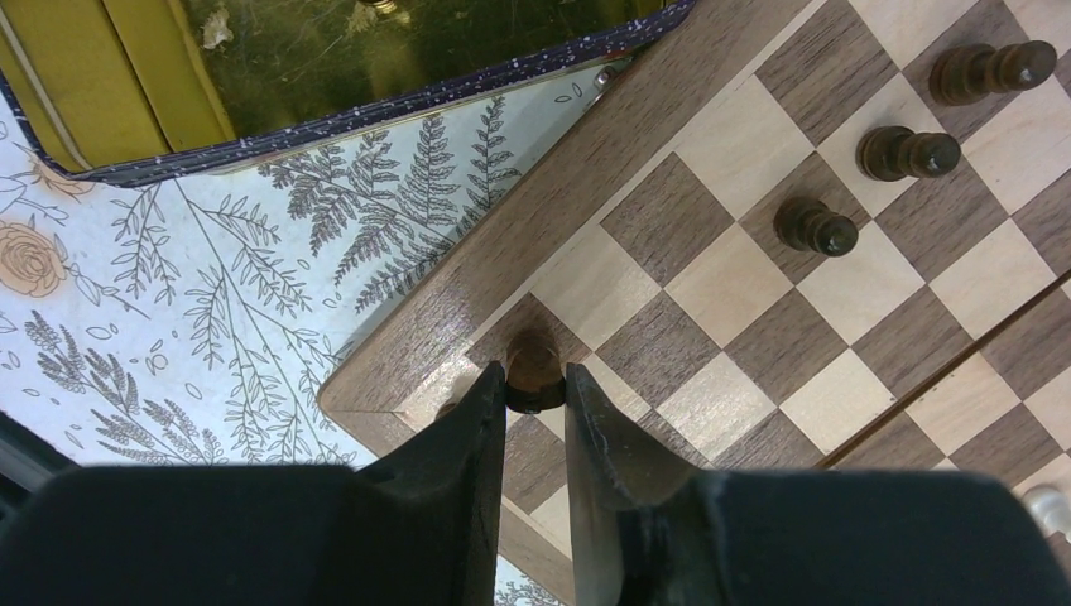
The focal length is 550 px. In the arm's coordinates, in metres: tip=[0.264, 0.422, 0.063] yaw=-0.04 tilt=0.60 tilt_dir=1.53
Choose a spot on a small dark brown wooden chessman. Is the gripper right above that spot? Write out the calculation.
Small dark brown wooden chessman: pixel (979, 70)
Where the gripper would land: (537, 376)
Gap right in the picture ≈ 0.117 m
Gap up in the picture ≈ 0.080 m
Picture right, in the arm's axes = (cos(yaw), sin(yaw)) = (cos(-0.04), sin(-0.04)) = (0.999, -0.040)
Picture up, in the arm's axes = (-sin(yaw), cos(yaw)) = (0.040, 0.999)
Move = gap right × picture right + gap up × picture up = 0.117 × (0.999, -0.040) + 0.080 × (0.040, 0.999) = (0.120, 0.075) m
New position = tip + move = (0.264, 0.422) + (0.120, 0.075) = (0.384, 0.497) m
Distance to move = √(0.120² + 0.075²) = 0.142 m
Lined up (within 0.02 m)? 0.142 ≥ 0.02, so no
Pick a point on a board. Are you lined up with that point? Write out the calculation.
Board: pixel (760, 346)
Where the gripper would land: (537, 376)
Gap right in the picture ≈ 0.073 m
Gap up in the picture ≈ -0.003 m
Picture right, in the arm's axes = (cos(yaw), sin(yaw)) = (cos(-0.04), sin(-0.04)) = (0.999, -0.040)
Picture up, in the arm's axes = (-sin(yaw), cos(yaw)) = (0.040, 0.999)
Move = gap right × picture right + gap up × picture up = 0.073 × (0.999, -0.040) + (-0.003) × (0.040, 0.999) = (0.073, -0.006) m
New position = tip + move = (0.264, 0.422) + (0.073, -0.006) = (0.337, 0.416) m
Distance to move = √(0.073² + (-0.006)²) = 0.073 m
Lined up (within 0.02 m)? 0.073 ≥ 0.02, so no
